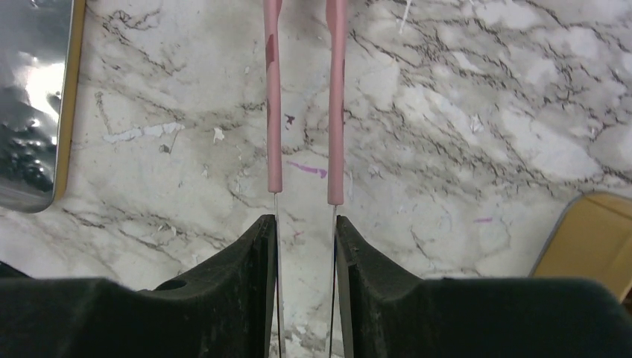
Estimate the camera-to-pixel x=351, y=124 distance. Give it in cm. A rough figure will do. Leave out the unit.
20
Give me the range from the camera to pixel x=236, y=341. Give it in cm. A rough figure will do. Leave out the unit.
7
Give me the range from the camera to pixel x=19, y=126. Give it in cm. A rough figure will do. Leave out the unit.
20
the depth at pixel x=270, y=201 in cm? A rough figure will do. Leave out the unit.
22
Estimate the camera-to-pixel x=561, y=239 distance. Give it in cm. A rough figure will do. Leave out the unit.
21
